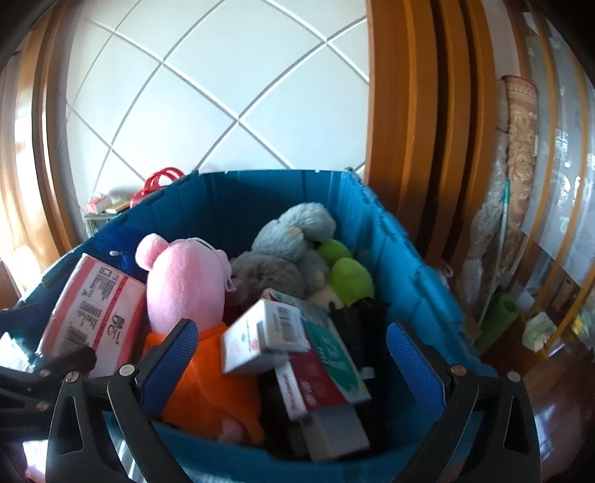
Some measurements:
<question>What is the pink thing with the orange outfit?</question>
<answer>A plush pig toy</answer>
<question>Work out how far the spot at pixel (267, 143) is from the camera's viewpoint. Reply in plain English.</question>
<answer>Around 69.5 cm.</answer>
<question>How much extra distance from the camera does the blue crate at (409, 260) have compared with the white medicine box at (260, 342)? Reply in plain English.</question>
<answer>6.1 cm behind.</answer>
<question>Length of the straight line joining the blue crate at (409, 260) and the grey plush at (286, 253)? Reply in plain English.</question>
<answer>Looks like 11.5 cm.</answer>
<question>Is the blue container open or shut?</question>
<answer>It is open at the top.</answer>
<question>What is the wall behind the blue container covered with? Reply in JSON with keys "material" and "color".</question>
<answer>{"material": "tiles", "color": "white"}</answer>
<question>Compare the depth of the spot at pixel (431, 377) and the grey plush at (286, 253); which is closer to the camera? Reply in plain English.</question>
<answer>Pretty sure it's the spot at pixel (431, 377).</answer>
